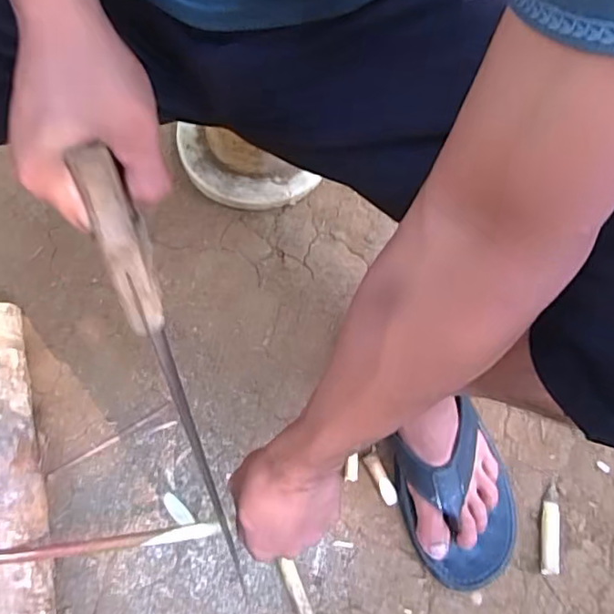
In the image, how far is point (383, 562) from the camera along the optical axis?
59.5 cm

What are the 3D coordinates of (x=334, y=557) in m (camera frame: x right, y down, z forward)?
(0.024, 0.246, 0.590)

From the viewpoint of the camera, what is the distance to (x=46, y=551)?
0.504 m

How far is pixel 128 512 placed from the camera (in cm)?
58.2

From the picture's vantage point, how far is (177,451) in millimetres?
602

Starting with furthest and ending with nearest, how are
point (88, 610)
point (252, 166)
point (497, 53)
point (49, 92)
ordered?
point (252, 166), point (88, 610), point (49, 92), point (497, 53)

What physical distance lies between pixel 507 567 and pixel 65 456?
0.460 metres

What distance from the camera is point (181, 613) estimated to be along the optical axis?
56.3 centimetres

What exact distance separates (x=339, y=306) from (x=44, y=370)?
339 millimetres

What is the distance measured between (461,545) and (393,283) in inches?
15.24

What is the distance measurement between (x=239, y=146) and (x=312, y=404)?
1.148ft

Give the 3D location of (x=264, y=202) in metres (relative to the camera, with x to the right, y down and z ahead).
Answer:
(-0.054, -0.128, 0.680)

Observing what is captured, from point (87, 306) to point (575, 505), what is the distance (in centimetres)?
57.1

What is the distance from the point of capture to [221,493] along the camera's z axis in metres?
0.599

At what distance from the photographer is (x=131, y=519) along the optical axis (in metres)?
0.580

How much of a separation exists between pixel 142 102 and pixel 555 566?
22.73 inches

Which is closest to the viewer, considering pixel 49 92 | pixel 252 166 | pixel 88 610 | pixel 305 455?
pixel 49 92

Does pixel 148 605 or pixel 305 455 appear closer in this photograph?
pixel 305 455

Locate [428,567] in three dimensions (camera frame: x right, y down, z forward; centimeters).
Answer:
(11.6, 25.4, 59.1)

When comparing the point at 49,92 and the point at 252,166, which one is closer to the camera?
the point at 49,92

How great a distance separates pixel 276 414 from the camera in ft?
2.055

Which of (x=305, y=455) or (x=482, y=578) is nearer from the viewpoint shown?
(x=305, y=455)

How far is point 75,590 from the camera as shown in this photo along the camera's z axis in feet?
1.833
